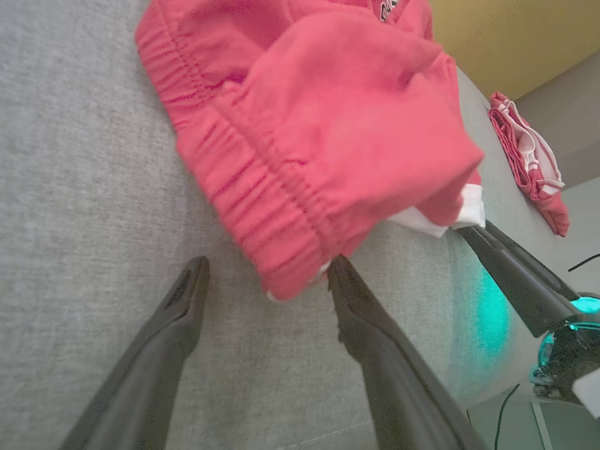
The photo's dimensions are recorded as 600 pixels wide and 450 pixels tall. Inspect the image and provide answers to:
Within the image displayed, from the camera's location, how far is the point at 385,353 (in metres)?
0.070

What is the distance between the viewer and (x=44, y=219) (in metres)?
0.078

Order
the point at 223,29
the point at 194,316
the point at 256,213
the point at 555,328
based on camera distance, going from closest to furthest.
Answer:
the point at 256,213 < the point at 194,316 < the point at 223,29 < the point at 555,328

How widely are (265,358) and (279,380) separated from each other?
1.2 cm

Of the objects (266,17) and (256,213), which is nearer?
(256,213)

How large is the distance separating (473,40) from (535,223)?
45.9 cm

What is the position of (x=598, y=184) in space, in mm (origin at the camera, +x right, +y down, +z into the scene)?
(802, -109, 874)

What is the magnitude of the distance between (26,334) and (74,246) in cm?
2.6

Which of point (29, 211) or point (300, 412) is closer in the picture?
point (29, 211)

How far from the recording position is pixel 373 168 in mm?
67

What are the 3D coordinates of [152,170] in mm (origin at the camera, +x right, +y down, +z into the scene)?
(-51, -19, 102)

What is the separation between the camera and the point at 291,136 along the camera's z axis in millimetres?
62

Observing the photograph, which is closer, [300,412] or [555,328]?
[300,412]

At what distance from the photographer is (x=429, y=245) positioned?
211mm

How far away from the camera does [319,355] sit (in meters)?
0.135

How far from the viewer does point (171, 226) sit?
102 mm

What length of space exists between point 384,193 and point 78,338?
9.0 centimetres

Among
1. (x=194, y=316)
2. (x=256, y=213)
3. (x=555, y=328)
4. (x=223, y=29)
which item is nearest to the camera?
(x=256, y=213)

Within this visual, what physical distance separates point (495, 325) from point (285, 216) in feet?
0.894

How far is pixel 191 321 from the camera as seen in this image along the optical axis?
0.078 m

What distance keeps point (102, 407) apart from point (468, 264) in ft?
0.836

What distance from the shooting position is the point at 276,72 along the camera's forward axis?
0.070 m

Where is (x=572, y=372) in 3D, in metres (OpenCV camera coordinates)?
(0.149, 0.081, 0.171)
